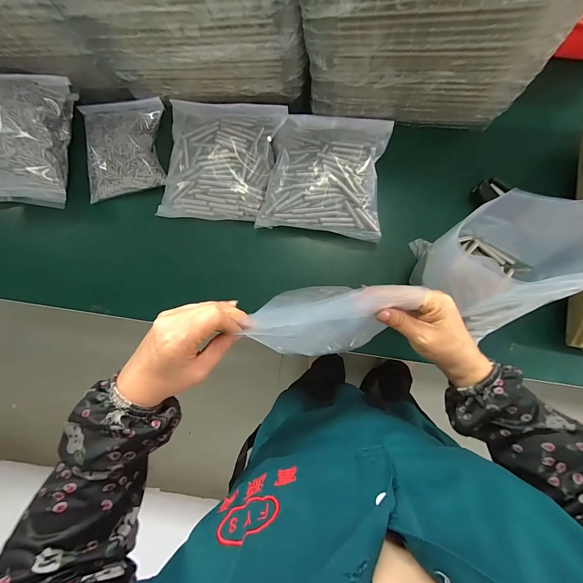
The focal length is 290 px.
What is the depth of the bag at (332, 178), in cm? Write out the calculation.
Edges: (256, 218), (381, 234)
Actual size ~ 19.2 cm
Size in the image = sqrt((381 - 256)**2 + (234 - 218)**2) = 126 px
Depth = focal length * actual size / size in the image = 290 * 19.2 / 126 = 44.2 cm
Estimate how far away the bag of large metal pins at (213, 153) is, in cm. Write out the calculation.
Edges: (156, 215), (285, 106)
Actual size ~ 26.8 cm
Size in the image = sqrt((285 - 156)**2 + (215 - 106)**2) = 169 px
Depth = focal length * actual size / size in the image = 290 * 26.8 / 169 = 46.0 cm
